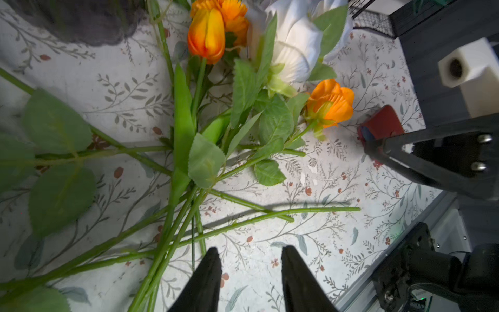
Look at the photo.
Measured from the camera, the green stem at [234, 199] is 8 in away.
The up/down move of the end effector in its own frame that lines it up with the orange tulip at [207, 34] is 4 in up.
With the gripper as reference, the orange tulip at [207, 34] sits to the left.
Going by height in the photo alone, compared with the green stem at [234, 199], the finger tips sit lower.
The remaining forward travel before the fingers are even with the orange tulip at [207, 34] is 4 in.
